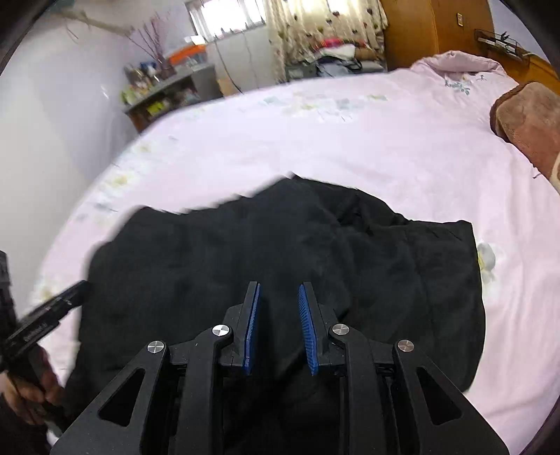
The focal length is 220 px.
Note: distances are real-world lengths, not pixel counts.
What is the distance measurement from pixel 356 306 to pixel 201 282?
0.121 meters

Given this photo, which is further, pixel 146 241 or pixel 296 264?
pixel 146 241

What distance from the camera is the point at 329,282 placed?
144mm

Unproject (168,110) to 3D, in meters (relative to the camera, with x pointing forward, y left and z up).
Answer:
(1.318, 0.858, 0.973)

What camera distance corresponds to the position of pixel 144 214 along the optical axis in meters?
0.256

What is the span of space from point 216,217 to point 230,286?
88 millimetres

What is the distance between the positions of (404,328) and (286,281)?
0.090m

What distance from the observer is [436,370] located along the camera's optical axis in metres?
0.046

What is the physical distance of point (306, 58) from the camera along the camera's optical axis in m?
1.181

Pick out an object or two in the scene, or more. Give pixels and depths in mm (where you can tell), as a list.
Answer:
- pink sheet [350,133]: 390 mm
- brown plush blanket [528,125]

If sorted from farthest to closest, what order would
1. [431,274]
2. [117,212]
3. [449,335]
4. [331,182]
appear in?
[117,212] → [331,182] → [431,274] → [449,335]

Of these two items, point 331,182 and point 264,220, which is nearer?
point 264,220

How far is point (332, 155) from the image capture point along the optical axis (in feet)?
1.153

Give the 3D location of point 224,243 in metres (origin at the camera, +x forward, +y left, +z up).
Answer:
(0.192, 0.049, -0.008)

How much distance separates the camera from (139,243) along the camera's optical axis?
214mm

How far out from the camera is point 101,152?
105.0 cm

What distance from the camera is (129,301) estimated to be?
0.160 meters

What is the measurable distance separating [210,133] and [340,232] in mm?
562
